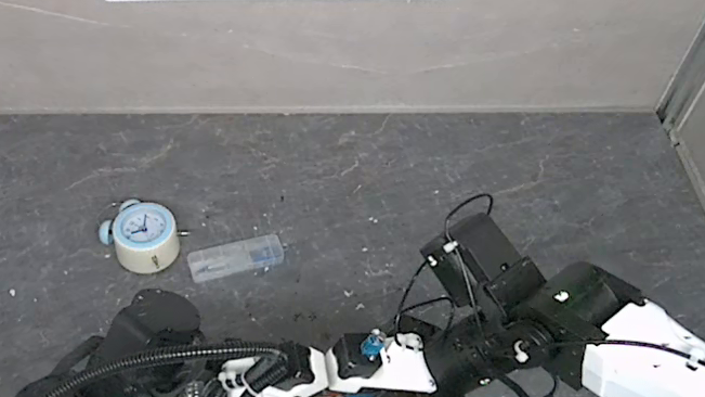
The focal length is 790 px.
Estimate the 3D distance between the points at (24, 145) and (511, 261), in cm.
80.1
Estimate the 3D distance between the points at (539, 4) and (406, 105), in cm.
25.2
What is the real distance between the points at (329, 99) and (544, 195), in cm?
35.7
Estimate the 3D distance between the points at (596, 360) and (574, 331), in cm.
2.4
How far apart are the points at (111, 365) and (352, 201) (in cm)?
59.6
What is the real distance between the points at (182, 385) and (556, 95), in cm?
87.6
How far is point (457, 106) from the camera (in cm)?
125.7
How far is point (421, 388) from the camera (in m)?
0.668
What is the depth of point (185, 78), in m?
1.221
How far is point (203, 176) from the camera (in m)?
1.164
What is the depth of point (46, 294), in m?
1.031
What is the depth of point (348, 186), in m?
1.143
